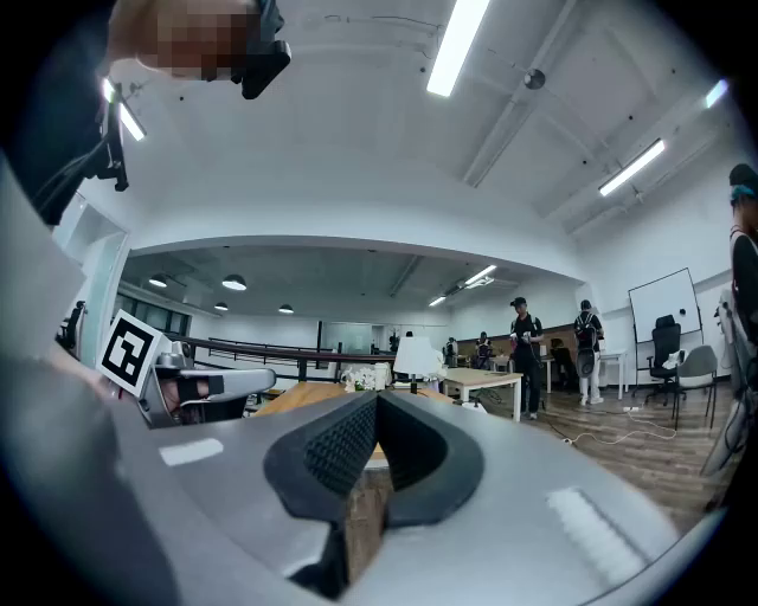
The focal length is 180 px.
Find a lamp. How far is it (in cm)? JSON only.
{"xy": [417, 359], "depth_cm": 76.4}
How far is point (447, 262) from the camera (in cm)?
445.1
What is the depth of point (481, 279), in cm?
418.1
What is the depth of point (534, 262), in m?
2.057
